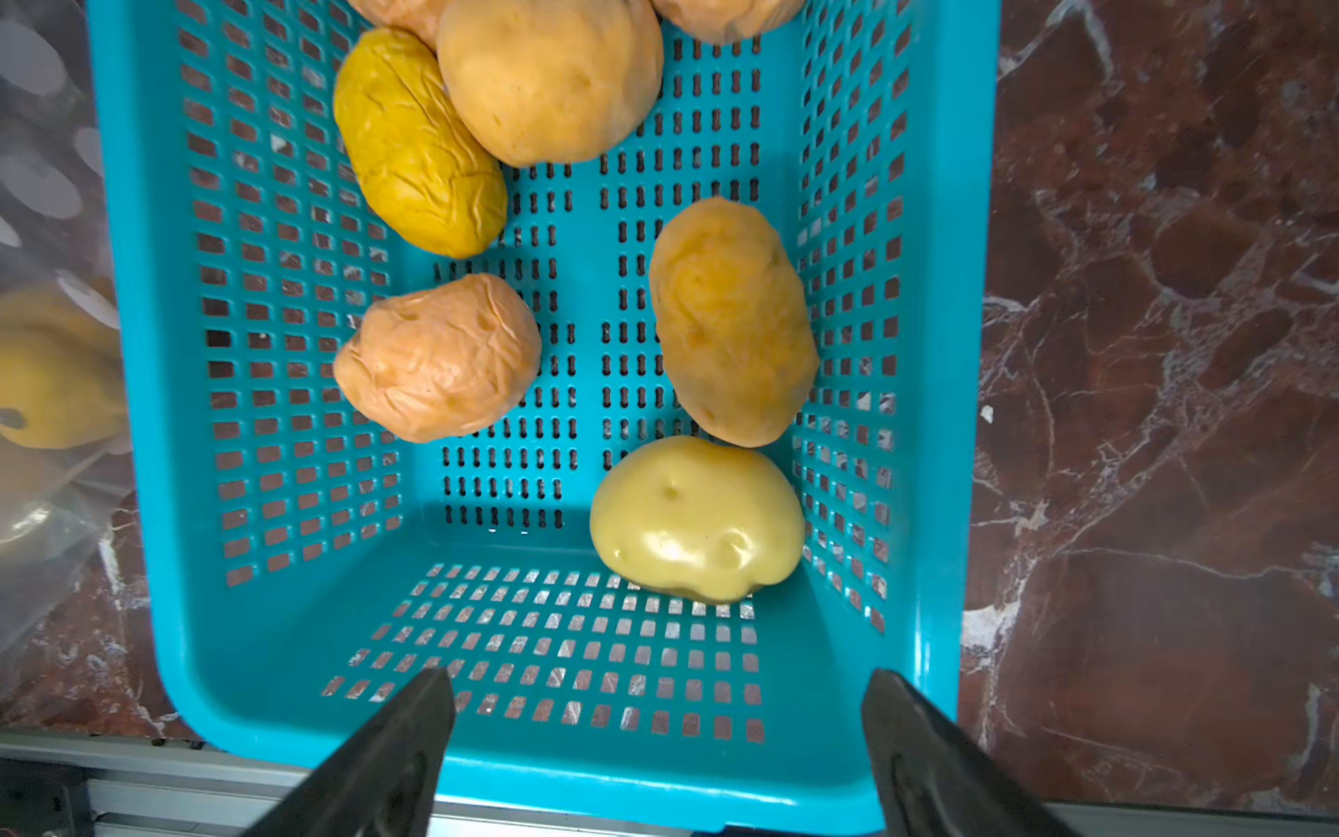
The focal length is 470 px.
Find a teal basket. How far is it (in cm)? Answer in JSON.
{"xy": [653, 787], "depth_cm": 14.7}
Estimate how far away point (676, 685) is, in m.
0.176
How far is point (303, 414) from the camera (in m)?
0.201
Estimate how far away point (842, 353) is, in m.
0.168
